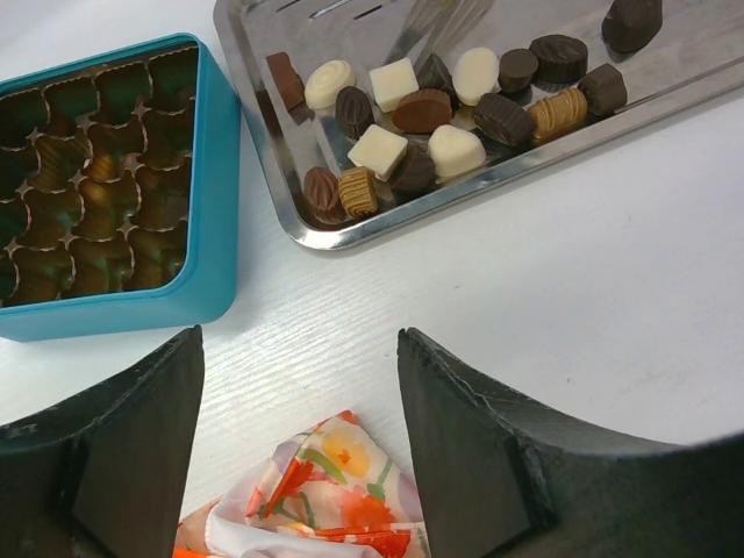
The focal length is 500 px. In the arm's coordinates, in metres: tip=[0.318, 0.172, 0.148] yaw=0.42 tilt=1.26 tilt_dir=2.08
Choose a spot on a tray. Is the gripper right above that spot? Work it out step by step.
Tray: pixel (725, 41)
Spot straight below the gripper: (366, 398)
Offset right in the image ≈ 0.216 m
Offset up in the image ≈ 0.193 m
Image right, in the arm's axes = (cos(yaw), sin(yaw)) = (cos(0.42), sin(0.42)) = (0.913, 0.408)
Image up, in the arm's axes = (-sin(yaw), cos(yaw)) = (-0.408, 0.913)
Move = offset right * image right + offset up * image up = 0.216 * (0.913, 0.408) + 0.193 * (-0.408, 0.913) = (0.118, 0.264) m
Goal = tip + move = (0.318, 0.172) + (0.118, 0.264) = (0.436, 0.436) m
Length of the move = sqrt(0.118^2 + 0.264^2) = 0.289 m
Lined up (within 0.02 m)? 0.289 >= 0.02, so no
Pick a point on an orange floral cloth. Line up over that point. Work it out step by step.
Orange floral cloth: pixel (333, 493)
Spot straight below the gripper: (366, 398)
Offset right in the image ≈ -0.017 m
Offset up in the image ≈ -0.048 m
Image right, in the arm's axes = (cos(yaw), sin(yaw)) = (cos(0.42), sin(0.42)) = (0.913, 0.408)
Image up, in the arm's axes = (-sin(yaw), cos(yaw)) = (-0.408, 0.913)
Move = offset right * image right + offset up * image up = -0.017 * (0.913, 0.408) + (-0.048) * (-0.408, 0.913) = (0.004, -0.051) m
Goal = tip + move = (0.318, 0.172) + (0.004, -0.051) = (0.322, 0.121) m
Length of the move = sqrt(0.004^2 + (-0.051)^2) = 0.051 m
Lined up before the move (within 0.02 m)? 0.051 >= 0.02, so no
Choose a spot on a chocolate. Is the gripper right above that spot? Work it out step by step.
Chocolate: pixel (558, 49)
Spot straight below the gripper: (366, 398)
Offset right in the image ≈ 0.127 m
Offset up in the image ≈ 0.198 m
Image right, in the arm's axes = (cos(yaw), sin(yaw)) = (cos(0.42), sin(0.42)) = (0.913, 0.408)
Image up, in the arm's axes = (-sin(yaw), cos(yaw)) = (-0.408, 0.913)
Move = offset right * image right + offset up * image up = 0.127 * (0.913, 0.408) + 0.198 * (-0.408, 0.913) = (0.035, 0.233) m
Goal = tip + move = (0.318, 0.172) + (0.035, 0.233) = (0.353, 0.405) m
Length of the move = sqrt(0.035^2 + 0.233^2) = 0.236 m
Lined up (within 0.02 m)? 0.236 >= 0.02, so no
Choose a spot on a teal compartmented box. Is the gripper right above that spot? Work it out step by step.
Teal compartmented box: pixel (92, 238)
Spot straight below the gripper: (366, 398)
Offset right in the image ≈ -0.163 m
Offset up in the image ≈ 0.099 m
Image right, in the arm's axes = (cos(yaw), sin(yaw)) = (cos(0.42), sin(0.42)) = (0.913, 0.408)
Image up, in the arm's axes = (-sin(yaw), cos(yaw)) = (-0.408, 0.913)
Move = offset right * image right + offset up * image up = -0.163 * (0.913, 0.408) + 0.099 * (-0.408, 0.913) = (-0.189, 0.024) m
Goal = tip + move = (0.318, 0.172) + (-0.189, 0.024) = (0.129, 0.196) m
Length of the move = sqrt((-0.189)^2 + 0.024^2) = 0.191 m
Lined up (within 0.02 m)? 0.191 >= 0.02, so no
